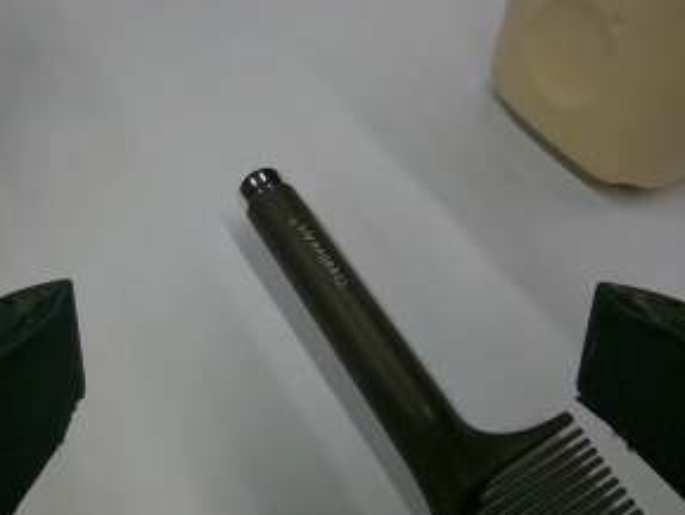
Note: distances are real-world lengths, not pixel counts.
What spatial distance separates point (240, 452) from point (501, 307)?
9.1 cm

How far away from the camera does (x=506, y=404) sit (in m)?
0.151

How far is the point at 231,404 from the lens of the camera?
15.2 cm

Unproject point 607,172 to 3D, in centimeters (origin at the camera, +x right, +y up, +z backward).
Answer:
(8.7, 2.8, -18.0)

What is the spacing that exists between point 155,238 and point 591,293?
14.9cm

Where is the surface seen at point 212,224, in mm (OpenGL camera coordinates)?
(-49, 13, -190)

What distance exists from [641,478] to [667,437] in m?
0.073

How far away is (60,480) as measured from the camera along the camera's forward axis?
0.140 m

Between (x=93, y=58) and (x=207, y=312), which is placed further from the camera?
(x=93, y=58)

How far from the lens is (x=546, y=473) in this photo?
0.132 meters

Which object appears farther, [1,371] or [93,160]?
[93,160]

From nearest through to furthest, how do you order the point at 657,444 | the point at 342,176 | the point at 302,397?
1. the point at 657,444
2. the point at 302,397
3. the point at 342,176

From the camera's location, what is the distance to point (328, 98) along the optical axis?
22.5 cm

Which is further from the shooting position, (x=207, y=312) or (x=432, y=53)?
(x=432, y=53)

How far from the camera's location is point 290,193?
17.0 cm

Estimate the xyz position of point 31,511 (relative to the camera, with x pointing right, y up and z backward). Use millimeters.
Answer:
(-88, -72, -136)

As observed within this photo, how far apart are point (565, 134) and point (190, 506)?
0.168 meters

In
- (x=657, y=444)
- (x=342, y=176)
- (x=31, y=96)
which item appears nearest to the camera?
(x=657, y=444)

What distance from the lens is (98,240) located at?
188mm

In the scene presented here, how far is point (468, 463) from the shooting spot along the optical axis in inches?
5.14

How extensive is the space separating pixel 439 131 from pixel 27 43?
224mm

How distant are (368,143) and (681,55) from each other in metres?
0.102

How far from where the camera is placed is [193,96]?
0.758 ft
